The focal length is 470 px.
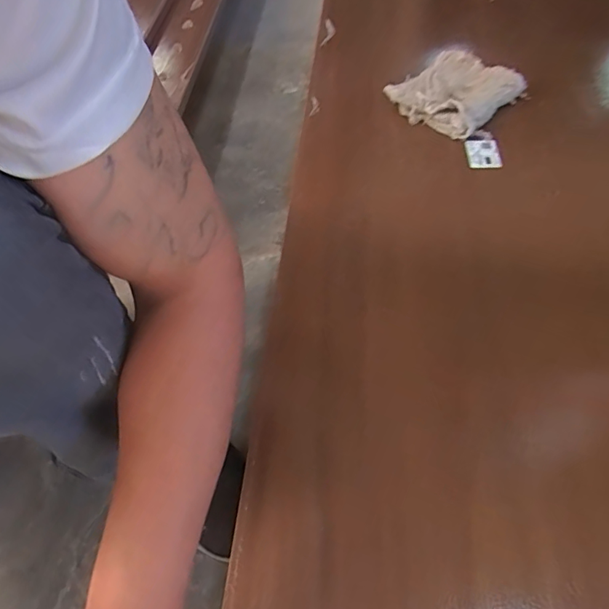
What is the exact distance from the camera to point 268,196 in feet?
2.726

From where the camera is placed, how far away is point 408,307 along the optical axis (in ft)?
3.370

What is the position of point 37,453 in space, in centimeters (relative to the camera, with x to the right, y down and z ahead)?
(-32.2, 17.9, 56.2)

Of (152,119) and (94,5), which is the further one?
(152,119)

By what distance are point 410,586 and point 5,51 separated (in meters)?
0.403

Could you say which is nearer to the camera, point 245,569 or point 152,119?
point 152,119

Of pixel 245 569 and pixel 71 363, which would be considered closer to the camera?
pixel 71 363

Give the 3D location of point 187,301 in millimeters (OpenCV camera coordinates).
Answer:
(-72, -2, 288)

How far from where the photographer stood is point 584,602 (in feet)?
1.131

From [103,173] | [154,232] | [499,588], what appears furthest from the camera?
[499,588]

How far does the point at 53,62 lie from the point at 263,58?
1.028 meters

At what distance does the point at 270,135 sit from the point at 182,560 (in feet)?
2.596

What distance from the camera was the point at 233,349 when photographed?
1.026 ft

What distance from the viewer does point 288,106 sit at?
0.980 meters

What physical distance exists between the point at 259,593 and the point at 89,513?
26.2cm

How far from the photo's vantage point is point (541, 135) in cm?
80.5

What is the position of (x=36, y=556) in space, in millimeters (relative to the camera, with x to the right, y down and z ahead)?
(-296, 278, 513)

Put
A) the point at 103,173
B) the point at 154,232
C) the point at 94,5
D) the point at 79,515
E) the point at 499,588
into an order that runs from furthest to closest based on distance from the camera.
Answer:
the point at 79,515, the point at 499,588, the point at 154,232, the point at 103,173, the point at 94,5

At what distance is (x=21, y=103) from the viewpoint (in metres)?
0.173

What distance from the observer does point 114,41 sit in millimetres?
195

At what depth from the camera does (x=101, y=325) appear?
0.265m

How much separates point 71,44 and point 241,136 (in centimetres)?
83.0

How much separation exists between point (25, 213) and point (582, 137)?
85.5 centimetres
